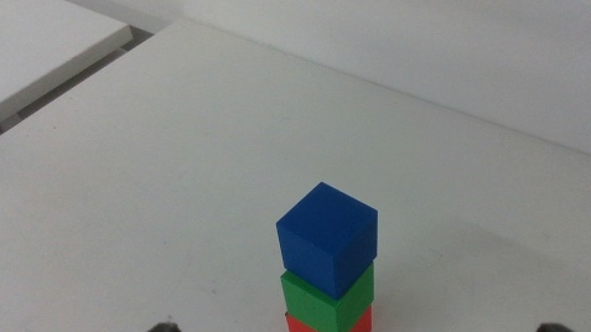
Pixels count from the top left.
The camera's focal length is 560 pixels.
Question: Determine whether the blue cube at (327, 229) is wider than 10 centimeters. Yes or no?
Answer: No.

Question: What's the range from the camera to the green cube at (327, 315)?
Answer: 40.1 centimeters.

